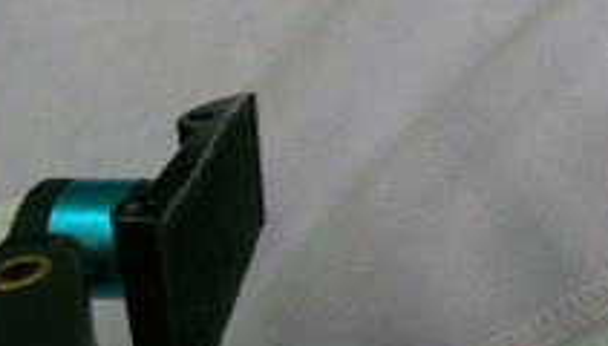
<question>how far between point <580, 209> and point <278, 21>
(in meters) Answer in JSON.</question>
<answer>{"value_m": 0.108}</answer>
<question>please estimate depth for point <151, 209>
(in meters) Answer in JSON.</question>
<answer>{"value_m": 0.074}</answer>
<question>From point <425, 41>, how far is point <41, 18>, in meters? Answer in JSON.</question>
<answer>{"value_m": 0.135}</answer>
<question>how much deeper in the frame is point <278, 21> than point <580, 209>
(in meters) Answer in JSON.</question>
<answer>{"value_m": 0.057}</answer>
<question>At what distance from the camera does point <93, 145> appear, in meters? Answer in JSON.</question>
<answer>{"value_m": 0.187}</answer>
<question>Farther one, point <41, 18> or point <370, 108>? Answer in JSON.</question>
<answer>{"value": "point <41, 18>"}</answer>
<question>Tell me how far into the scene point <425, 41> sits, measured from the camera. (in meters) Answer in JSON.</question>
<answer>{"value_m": 0.179}</answer>
